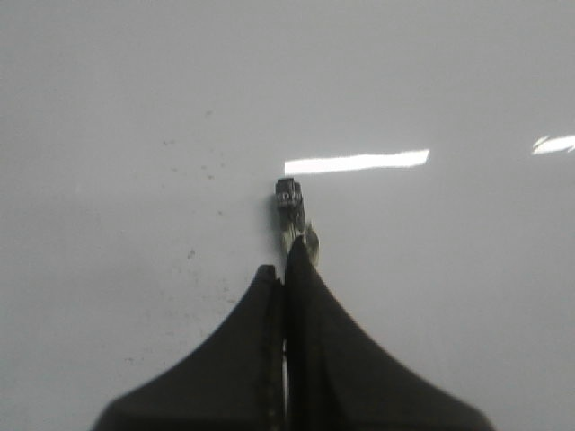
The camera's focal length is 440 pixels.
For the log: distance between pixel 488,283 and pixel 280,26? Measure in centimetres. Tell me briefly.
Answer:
About 27.1 cm apart.
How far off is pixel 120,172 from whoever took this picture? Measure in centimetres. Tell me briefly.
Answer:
Approximately 34.7 cm.
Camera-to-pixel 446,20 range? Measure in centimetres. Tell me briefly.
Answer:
That's 35.9 cm.
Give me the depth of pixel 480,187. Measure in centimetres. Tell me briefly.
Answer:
Pixel 480,187 sits about 37.0 cm away.
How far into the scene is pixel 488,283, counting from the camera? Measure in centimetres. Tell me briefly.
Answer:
37.4 cm or so.
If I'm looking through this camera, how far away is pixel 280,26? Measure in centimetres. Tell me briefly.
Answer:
About 35.0 cm from the camera.
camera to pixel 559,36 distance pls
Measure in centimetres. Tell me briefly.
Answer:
The camera is 36.5 cm from pixel 559,36.
